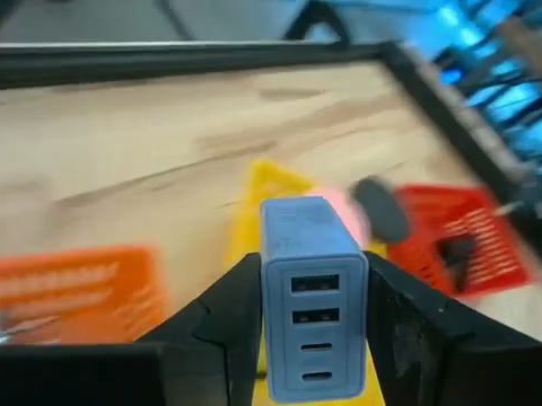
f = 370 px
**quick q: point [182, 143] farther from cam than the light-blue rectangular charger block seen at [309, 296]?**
Yes

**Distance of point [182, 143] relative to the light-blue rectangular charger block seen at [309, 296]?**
248 millimeters

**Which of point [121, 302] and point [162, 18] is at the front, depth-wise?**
Point [121, 302]

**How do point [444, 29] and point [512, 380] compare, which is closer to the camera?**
Point [512, 380]

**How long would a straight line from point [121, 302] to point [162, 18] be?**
1907 millimeters

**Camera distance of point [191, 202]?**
286 millimeters

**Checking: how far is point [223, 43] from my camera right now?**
390 millimeters

